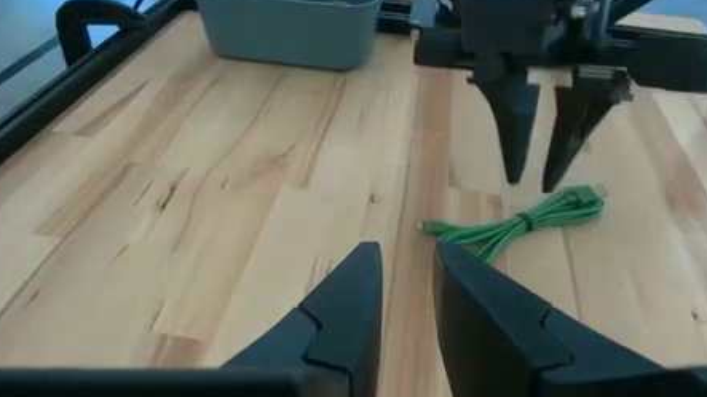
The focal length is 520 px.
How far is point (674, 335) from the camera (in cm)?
32.9
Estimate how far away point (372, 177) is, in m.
0.44
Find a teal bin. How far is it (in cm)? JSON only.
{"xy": [275, 21], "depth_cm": 55.9}
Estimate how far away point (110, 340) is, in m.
0.31
